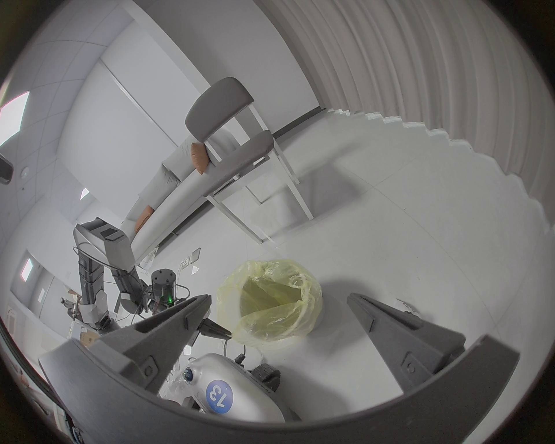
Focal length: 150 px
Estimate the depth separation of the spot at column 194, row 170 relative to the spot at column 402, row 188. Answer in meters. 1.061 meters.
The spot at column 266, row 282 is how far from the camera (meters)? 0.408 meters.
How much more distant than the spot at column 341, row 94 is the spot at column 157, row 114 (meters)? 0.190 meters.
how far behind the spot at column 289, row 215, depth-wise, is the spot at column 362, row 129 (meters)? 0.161 meters.
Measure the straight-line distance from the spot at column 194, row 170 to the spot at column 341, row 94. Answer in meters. 1.911 meters.
